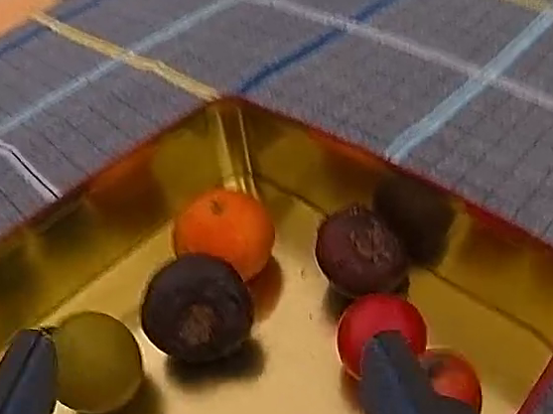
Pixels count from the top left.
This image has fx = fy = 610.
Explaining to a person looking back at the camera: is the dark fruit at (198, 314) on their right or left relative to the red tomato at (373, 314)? right
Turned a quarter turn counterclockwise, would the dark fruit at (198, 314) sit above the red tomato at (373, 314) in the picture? no
